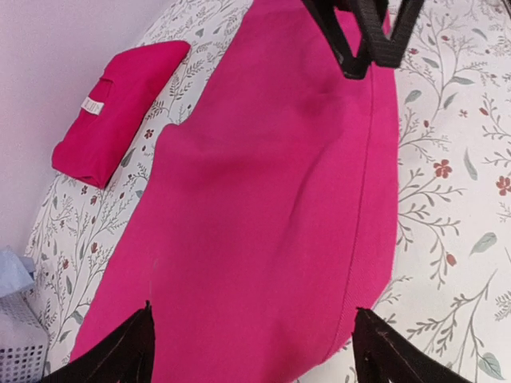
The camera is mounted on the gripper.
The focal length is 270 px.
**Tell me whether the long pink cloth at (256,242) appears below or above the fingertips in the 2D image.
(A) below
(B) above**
(B)

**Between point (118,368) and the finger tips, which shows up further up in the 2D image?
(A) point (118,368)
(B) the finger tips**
(B)

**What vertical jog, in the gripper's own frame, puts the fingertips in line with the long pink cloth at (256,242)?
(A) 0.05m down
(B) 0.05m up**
(A)

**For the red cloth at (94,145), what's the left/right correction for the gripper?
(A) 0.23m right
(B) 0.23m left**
(B)

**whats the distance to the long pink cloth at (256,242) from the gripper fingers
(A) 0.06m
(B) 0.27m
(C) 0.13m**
(C)

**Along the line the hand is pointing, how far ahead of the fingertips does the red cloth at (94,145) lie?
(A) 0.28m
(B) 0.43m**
(A)

